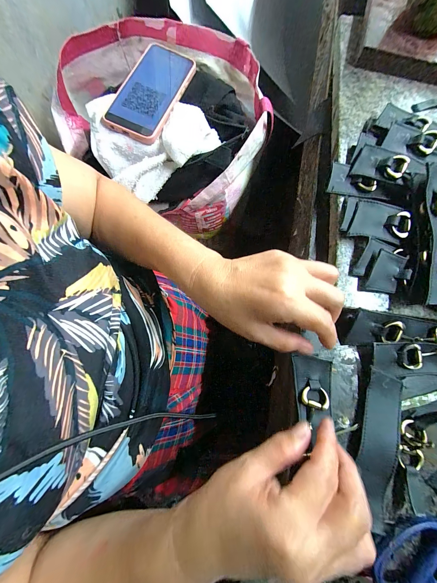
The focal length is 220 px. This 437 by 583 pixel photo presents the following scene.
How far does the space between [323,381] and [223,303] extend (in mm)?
127

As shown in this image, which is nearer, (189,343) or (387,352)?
(387,352)

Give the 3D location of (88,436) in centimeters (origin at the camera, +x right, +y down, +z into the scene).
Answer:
(-9.1, 10.1, 15.5)

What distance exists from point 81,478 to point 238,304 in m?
0.222

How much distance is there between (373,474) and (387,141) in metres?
0.330

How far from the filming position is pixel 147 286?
297mm

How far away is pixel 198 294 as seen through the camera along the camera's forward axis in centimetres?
20.4

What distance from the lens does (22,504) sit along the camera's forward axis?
0.477 ft

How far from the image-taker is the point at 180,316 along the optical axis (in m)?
0.320

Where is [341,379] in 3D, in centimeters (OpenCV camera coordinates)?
(12.2, 8.7, 22.0)

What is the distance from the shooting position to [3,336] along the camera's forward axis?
153mm

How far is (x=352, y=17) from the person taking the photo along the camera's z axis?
0.301m

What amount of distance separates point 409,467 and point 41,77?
0.771m

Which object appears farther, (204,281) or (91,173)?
(91,173)

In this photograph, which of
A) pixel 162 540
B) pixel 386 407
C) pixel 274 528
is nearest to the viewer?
pixel 274 528

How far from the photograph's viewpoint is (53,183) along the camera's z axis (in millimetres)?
183

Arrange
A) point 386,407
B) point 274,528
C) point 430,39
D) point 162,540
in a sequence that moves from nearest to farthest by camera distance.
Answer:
point 274,528 → point 162,540 → point 386,407 → point 430,39

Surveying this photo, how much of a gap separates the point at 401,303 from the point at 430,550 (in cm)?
20.5

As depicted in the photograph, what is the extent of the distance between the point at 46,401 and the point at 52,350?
37mm

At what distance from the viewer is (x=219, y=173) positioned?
0.331 metres

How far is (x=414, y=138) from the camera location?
235mm

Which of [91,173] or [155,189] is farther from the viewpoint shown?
[155,189]

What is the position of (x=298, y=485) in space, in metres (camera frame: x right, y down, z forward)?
(0.051, 0.124, 0.142)
